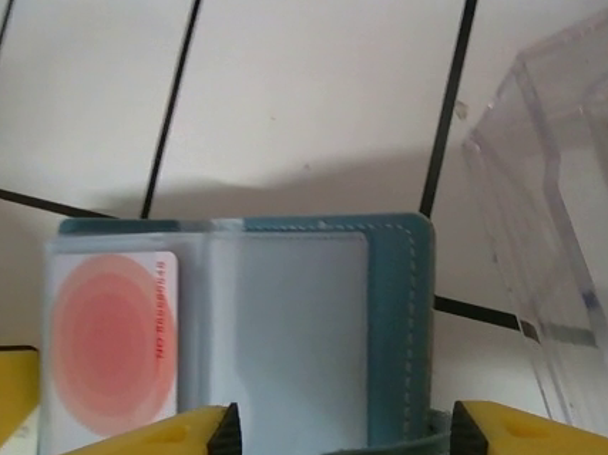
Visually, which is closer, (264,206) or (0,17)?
(264,206)

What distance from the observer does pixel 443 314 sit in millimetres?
157

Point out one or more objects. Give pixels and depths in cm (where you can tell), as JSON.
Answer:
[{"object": "red card", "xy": [111, 334], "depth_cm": 17.0}, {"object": "clear tray", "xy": [561, 236]}]

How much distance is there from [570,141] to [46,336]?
171 mm

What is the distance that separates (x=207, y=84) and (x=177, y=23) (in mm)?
29

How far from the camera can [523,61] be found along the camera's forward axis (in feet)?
0.51

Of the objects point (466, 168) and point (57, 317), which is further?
point (57, 317)

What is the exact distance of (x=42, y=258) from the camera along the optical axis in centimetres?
22.3

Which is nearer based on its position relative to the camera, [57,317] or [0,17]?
[57,317]

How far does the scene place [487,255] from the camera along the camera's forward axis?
0.15 metres

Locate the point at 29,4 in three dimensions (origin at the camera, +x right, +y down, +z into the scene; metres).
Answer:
(-0.117, -0.095, 0.245)

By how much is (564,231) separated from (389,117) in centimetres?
6.1

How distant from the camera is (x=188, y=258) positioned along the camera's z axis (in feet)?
0.54

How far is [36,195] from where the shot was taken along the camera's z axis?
8.99 inches

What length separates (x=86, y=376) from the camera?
174mm

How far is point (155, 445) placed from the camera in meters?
0.08

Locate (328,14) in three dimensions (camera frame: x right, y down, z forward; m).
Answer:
(0.008, -0.070, 0.184)

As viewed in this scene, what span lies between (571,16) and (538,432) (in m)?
0.12
